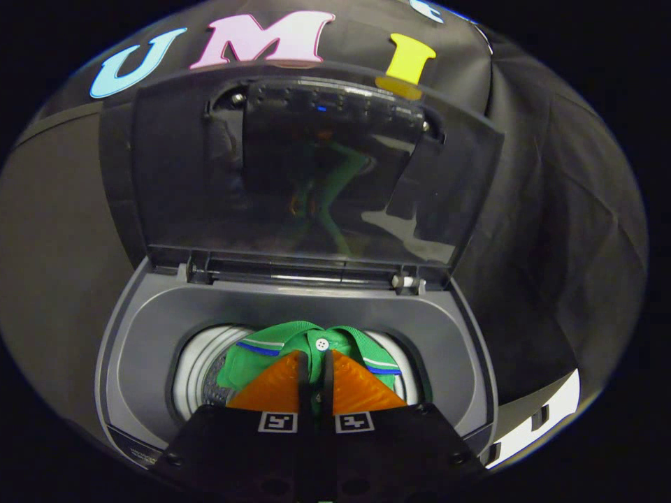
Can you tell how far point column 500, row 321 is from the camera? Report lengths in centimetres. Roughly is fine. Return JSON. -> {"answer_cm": 61}
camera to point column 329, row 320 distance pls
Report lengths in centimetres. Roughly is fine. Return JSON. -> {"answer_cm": 23}
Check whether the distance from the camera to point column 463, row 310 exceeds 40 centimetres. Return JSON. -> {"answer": false}
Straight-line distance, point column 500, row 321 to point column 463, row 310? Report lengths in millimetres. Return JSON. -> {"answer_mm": 615}
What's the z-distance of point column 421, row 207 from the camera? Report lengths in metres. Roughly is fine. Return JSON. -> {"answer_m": 0.24}
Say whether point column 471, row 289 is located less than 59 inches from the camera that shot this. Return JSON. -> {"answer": true}
